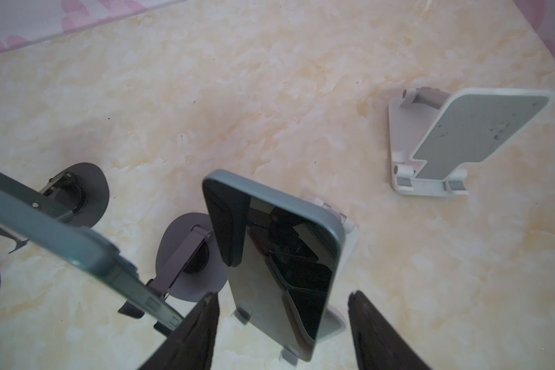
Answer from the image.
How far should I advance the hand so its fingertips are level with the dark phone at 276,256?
0.014 meters
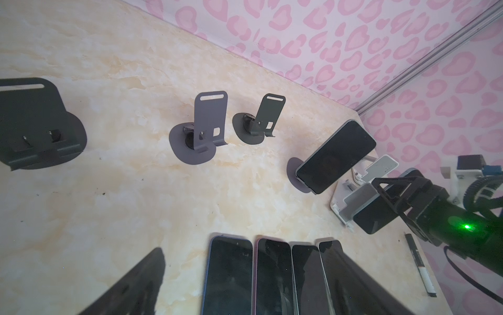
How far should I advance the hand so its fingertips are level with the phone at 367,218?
0.202 meters
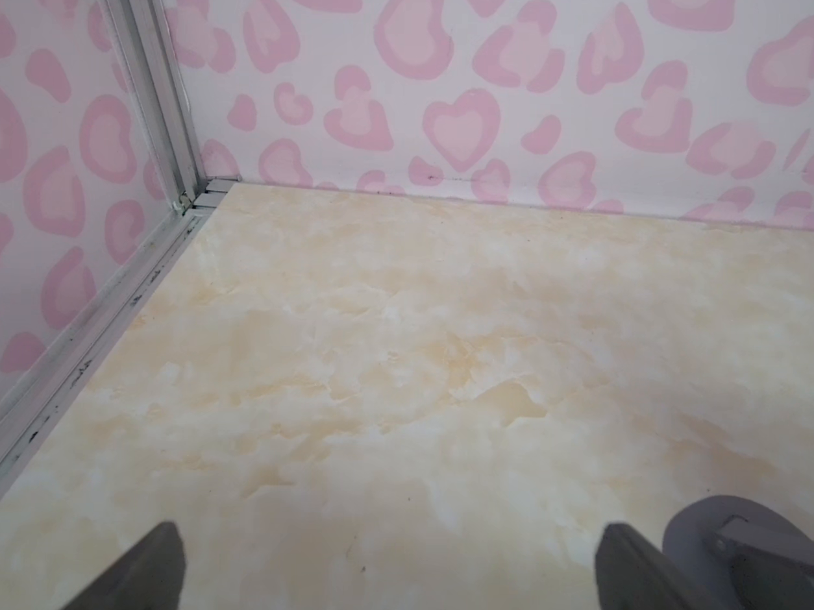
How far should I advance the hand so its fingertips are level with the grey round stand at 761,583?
0.057 meters
